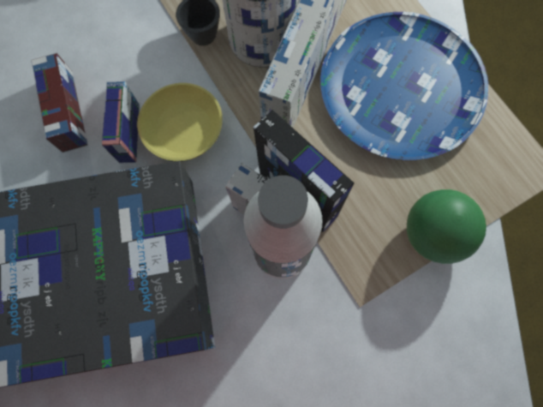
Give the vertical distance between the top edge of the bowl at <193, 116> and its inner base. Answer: 1.6 centimeters
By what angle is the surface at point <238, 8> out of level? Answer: 90 deg
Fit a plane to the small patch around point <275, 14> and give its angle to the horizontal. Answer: 90 deg
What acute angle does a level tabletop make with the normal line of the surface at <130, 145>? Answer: 0 deg
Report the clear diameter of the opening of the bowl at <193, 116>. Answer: 8.1 centimeters
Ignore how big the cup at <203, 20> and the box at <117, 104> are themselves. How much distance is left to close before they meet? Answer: 8.3 centimeters
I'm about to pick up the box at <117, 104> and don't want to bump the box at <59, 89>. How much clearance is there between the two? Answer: 3.4 centimeters
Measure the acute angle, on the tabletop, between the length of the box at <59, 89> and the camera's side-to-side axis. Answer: 73 deg
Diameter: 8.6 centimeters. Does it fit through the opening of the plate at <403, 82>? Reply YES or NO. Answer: YES
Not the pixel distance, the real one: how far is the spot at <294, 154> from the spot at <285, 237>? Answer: 8.1 centimeters
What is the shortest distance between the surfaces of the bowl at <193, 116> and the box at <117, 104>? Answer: 0.6 centimeters
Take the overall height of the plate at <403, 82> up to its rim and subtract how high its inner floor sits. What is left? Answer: 1.0 centimeters
